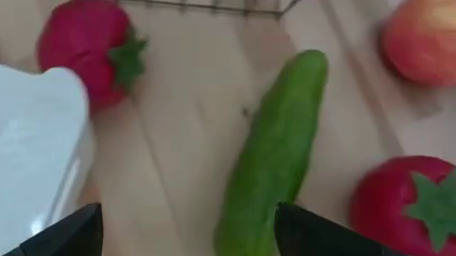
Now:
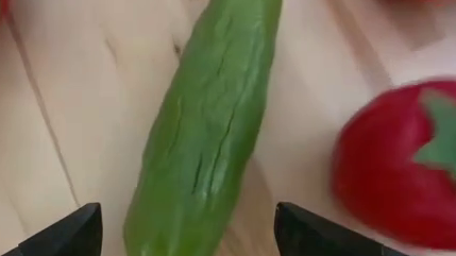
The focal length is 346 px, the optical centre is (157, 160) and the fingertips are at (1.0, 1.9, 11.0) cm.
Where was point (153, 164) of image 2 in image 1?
[235, 202]
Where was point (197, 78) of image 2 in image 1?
[265, 145]
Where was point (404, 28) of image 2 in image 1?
[412, 103]
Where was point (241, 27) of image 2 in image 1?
[298, 111]
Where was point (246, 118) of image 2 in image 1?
[297, 174]
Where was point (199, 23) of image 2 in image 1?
[266, 102]
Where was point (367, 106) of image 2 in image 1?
[377, 169]
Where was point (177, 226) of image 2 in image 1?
[252, 244]
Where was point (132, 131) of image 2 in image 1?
[213, 172]
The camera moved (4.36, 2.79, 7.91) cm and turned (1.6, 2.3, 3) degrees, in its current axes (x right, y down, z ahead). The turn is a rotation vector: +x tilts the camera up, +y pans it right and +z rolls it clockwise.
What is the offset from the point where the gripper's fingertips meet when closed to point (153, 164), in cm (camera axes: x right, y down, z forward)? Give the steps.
Same point in image 1: (235, 202)
Lens distortion: small
Corrected for the turn = (235, 202) rotated by (-1.6, -2.3, -3) degrees = (223, 208)
Parallax in x = 223 - 153 = 70 px
Pixels from centre = 223 - 157 = 66 px
Depth = (focal length * move right - pixels from centre * move ahead) / parallax = (346 * 4.36 - 66 * 7.91) / 70 = (1508.56 - 522.06) / 70 = 986.5 / 70 = 14.1 cm
Right of the camera = (x - centre x) * depth / focal length = (153 - 157) * 14.1 / 346 = -0.2 cm
Down from the camera = (y - centre y) * depth / focal length = (164 - 160) * 14.1 / 346 = 0.2 cm
Offset = (right, down, depth) - fingertips = (-0.2, 0.2, 14.1) - (1.0, 1.9, 11.0) = (-1.2, -1.7, 3.1) cm
Between the fingers? no
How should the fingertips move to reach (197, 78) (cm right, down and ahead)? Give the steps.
Same point in image 1: (265, 145)
Lens distortion: small
Corrected for the turn = (265, 145) rotated by (-1.6, -2.3, -3) degrees = (249, 150)
Parallax in y = 150 - 78 = 72 px
Pixels from centre = 150 - 160 = -10 px
Depth = (focal length * move down - pixels from centre * move ahead) / parallax = (346 * 2.79 - (-10) * 7.91) / 72 = (965.34 - (-79.1)) / 72 = 1044.44 / 72 = 14.5 cm
Right of the camera = (x - centre x) * depth / focal length = (197 - 157) * 14.5 / 346 = 1.7 cm
Down from the camera = (y - centre y) * depth / focal length = (78 - 160) * 14.5 / 346 = -3.4 cm
Offset = (right, down, depth) - fingertips = (1.7, -3.4, 14.5) - (1.0, 1.9, 11.0) = (0.7, -5.3, 3.5) cm
Between the fingers? no
